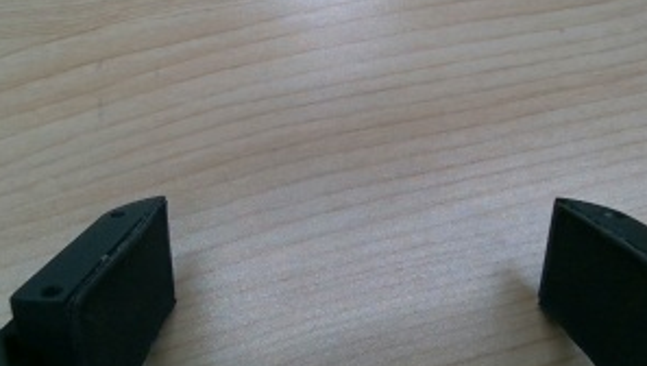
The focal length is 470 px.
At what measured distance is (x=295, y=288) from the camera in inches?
4.06

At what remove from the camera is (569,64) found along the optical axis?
137 mm

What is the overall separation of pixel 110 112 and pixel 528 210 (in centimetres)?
11.0

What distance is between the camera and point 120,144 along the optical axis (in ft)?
0.398

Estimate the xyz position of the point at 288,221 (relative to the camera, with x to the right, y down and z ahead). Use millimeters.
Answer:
(-8, 9, 111)

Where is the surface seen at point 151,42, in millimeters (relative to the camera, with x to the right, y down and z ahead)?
(-51, -41, 139)

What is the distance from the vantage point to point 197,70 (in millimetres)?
134

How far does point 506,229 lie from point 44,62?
0.438 ft

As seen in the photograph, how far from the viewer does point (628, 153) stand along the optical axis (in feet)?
0.401

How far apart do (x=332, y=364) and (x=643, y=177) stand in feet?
0.295

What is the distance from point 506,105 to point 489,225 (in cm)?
3.7

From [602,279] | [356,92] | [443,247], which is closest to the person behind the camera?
[602,279]

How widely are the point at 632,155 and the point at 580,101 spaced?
0.020m

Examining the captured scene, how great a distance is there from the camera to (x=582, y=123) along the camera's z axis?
12.7cm

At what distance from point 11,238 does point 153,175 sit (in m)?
0.035

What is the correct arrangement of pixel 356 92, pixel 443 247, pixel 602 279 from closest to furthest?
pixel 602 279
pixel 443 247
pixel 356 92

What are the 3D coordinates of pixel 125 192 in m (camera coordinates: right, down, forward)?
(-0.048, 0.002, 0.114)

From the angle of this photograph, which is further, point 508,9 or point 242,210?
point 508,9

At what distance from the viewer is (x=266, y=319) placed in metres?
0.100

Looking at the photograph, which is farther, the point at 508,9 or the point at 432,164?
the point at 508,9

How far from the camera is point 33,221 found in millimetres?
110

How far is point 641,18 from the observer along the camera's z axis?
0.147 metres
